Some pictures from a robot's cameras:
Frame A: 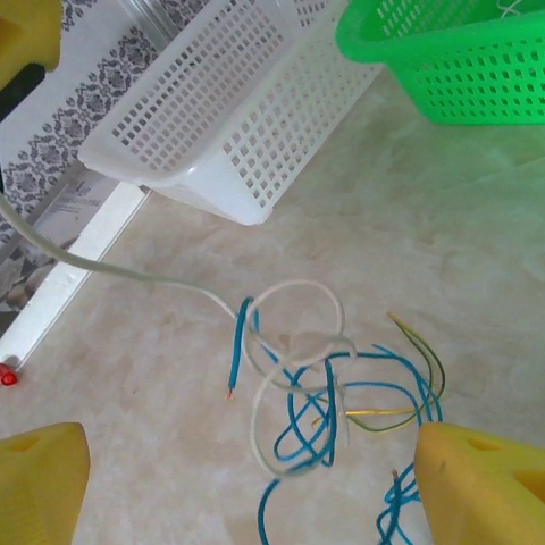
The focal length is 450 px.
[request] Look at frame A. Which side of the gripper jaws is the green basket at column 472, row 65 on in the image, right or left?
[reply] Right
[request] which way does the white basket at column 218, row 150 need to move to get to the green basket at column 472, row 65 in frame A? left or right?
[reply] Right
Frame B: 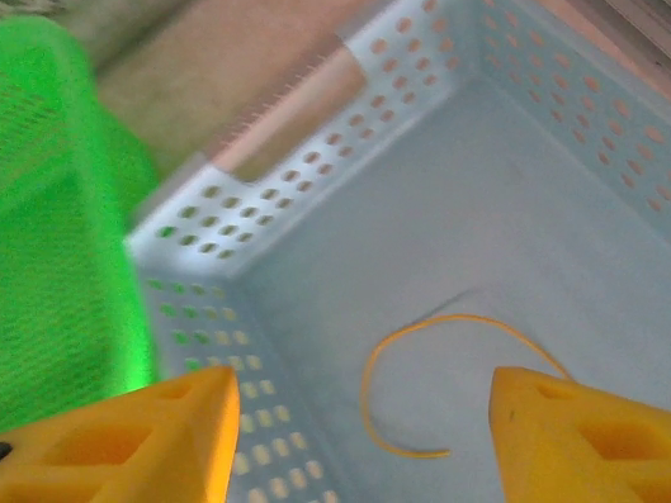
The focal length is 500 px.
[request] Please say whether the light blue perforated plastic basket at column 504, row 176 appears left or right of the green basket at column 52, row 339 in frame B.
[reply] Right
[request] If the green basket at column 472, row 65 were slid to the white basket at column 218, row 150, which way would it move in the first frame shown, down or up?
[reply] Down
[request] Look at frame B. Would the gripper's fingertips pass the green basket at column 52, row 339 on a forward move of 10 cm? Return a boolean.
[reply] False
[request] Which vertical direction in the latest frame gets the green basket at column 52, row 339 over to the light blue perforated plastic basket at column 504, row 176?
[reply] Up
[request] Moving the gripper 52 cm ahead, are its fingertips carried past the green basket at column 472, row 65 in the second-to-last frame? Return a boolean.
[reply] True
